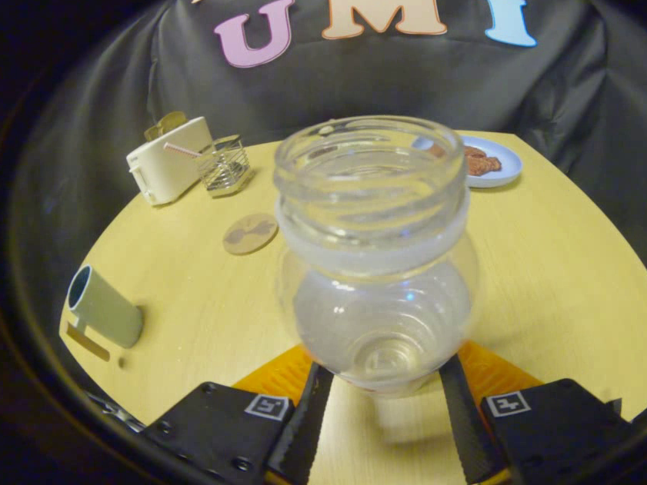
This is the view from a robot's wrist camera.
So how far away from us is point (x=232, y=363) in this picture?
Answer:
0.209 meters, roughly.
Depth to point (x=234, y=397), please.
Answer:
Somewhere near 0.076 meters.
Verify: point (x=231, y=196) has smaller depth from the camera than point (x=548, y=387). (yes/no)
Answer:
no
From where the camera sits, does point (x=429, y=416) lie nearer than point (x=493, y=146)? (yes/no)
Answer:
yes
How far into the scene is point (x=199, y=215), counting from the camera?
Answer:
Point (x=199, y=215) sits about 0.424 meters away.
Estimate how far point (x=234, y=397) lies from point (x=429, y=416) in the physical scene.
Answer:
approx 0.153 meters
